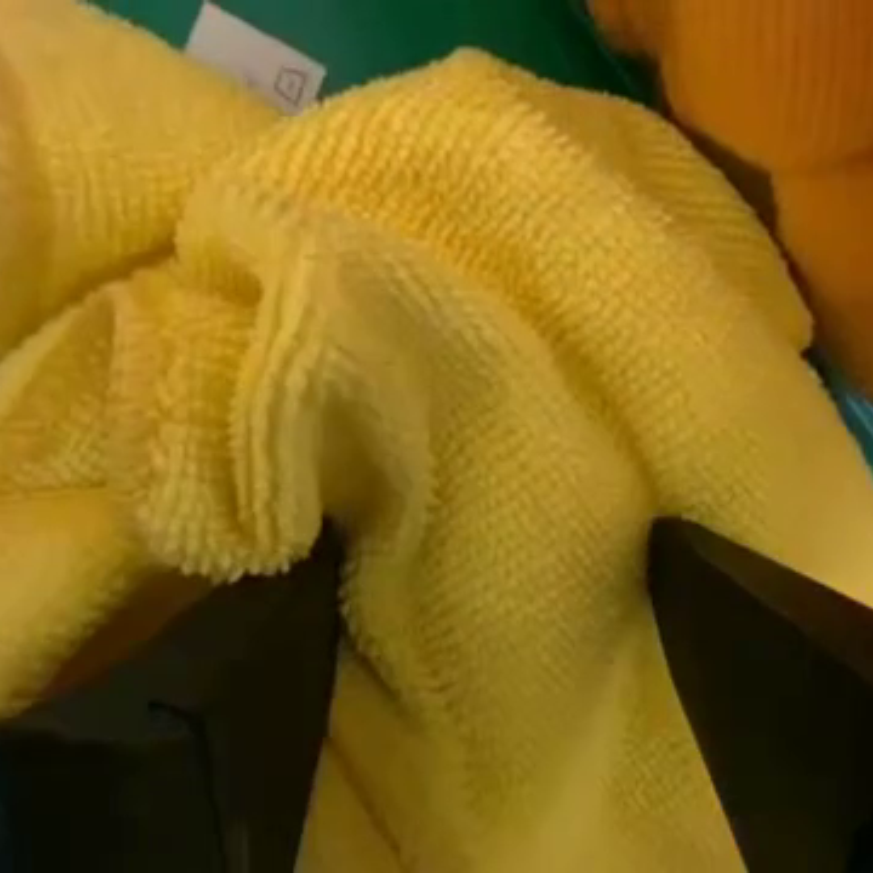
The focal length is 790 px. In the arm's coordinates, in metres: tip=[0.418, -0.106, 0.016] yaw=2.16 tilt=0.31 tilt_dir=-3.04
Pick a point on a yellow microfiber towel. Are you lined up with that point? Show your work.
Yellow microfiber towel: at (444, 316)
Where the gripper would land: (499, 574)
Error right in the picture ≈ -0.010 m
Error up in the picture ≈ 0.033 m
Picture right, in the arm's axes = (cos(yaw), sin(yaw)) = (cos(2.16), sin(2.16)) = (-0.556, 0.831)
Picture up, in the arm's axes = (-sin(yaw), cos(yaw)) = (-0.831, -0.556)
Move = error right × picture right + error up × picture up = -0.010 × (-0.556, 0.831) + 0.033 × (-0.831, -0.556) = (-0.022, -0.027) m
Target = tip + move = (0.418, -0.106) + (-0.022, -0.027) = (0.396, -0.133) m
Distance to move = √((-0.022)² + (-0.027)²) = 0.035 m
Lined up (within 0.02 m)? 0.035 ≥ 0.02, so no
